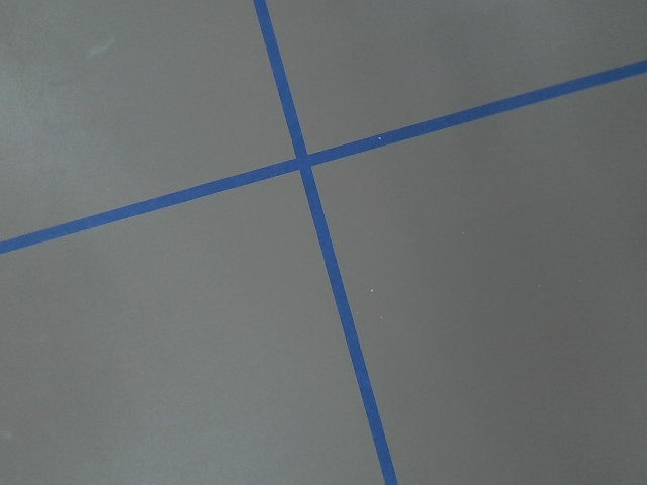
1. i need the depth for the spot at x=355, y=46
0.393 m
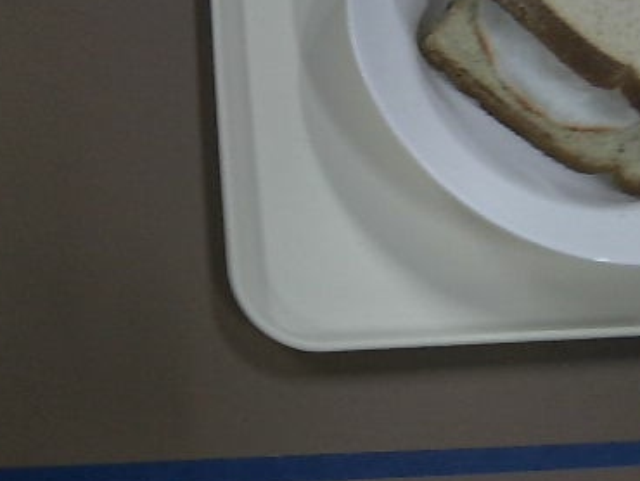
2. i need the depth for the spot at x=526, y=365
0.320 m
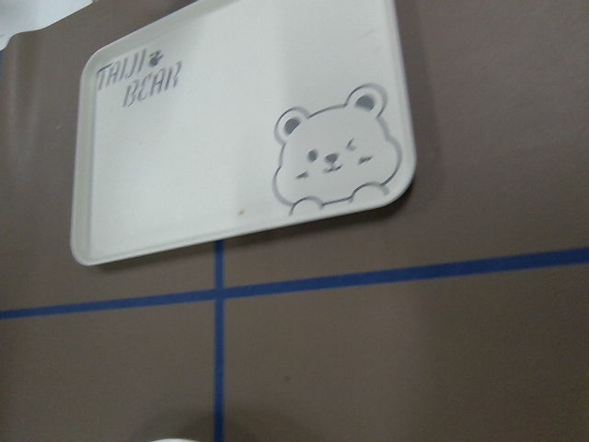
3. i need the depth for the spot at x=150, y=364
0.413 m
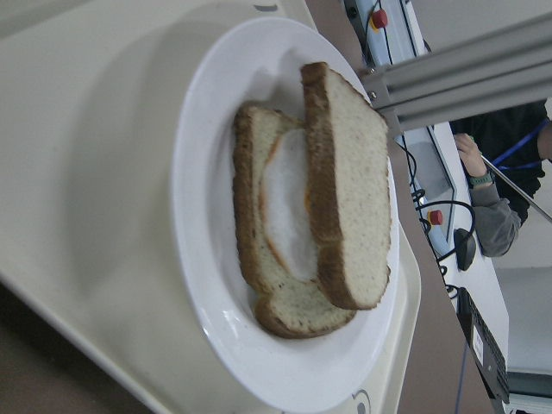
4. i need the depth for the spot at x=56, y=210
0.157 m
